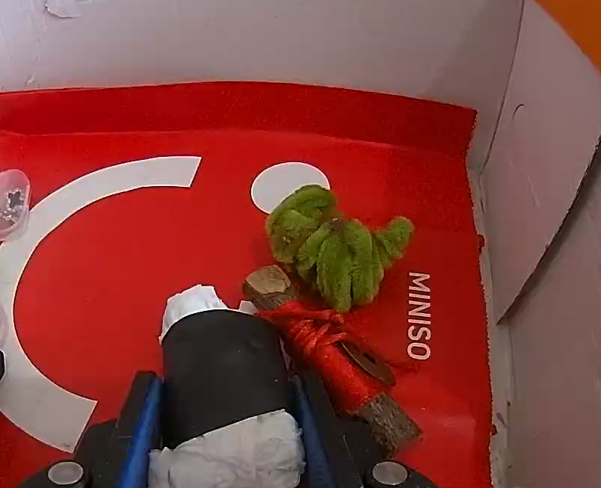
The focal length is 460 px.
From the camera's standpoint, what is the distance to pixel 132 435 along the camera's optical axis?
3.32 inches

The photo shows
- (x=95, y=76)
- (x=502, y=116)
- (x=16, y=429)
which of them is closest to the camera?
(x=16, y=429)

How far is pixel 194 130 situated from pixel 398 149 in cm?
9.5

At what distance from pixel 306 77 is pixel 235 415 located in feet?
0.470

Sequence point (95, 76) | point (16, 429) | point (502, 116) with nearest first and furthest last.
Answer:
point (16, 429)
point (502, 116)
point (95, 76)

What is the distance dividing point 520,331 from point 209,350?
0.099m

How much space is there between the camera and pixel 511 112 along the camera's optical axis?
167 millimetres

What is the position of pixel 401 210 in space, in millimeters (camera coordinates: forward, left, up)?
(181, -41, 13)

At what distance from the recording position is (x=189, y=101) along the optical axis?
20.2 cm

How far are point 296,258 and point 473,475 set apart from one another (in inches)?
3.33

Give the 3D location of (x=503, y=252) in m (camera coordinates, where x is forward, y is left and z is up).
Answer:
(0.157, -0.074, -0.002)

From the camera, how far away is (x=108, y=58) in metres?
0.191

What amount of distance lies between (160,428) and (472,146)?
0.169 meters

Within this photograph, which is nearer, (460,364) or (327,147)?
(460,364)

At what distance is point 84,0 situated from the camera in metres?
0.170

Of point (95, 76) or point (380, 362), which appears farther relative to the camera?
point (95, 76)

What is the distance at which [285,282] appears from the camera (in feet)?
0.469

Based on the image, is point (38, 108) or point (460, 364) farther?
point (38, 108)

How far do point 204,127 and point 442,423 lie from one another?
16.3 cm

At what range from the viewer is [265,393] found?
0.106 m

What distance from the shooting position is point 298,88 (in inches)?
7.60

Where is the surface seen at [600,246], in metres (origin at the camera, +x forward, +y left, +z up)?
(0.098, -0.076, 0.000)

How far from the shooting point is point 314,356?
0.408 ft
